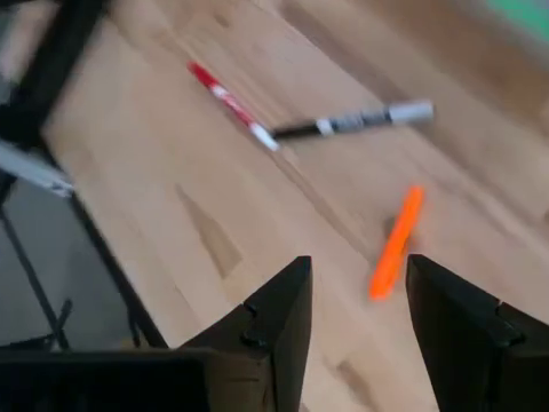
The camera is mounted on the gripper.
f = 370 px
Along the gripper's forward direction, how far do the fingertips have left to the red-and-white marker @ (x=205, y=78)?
approximately 11.1 inches
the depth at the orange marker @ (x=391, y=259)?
approximately 10.6 inches
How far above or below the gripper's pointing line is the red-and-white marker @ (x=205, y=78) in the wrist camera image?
up by 1.8 inches
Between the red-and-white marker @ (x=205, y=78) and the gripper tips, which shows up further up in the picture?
the red-and-white marker @ (x=205, y=78)
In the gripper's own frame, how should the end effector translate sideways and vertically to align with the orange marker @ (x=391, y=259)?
right by 1.4 inches, down by 2.9 inches
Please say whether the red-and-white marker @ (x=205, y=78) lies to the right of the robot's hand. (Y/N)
N
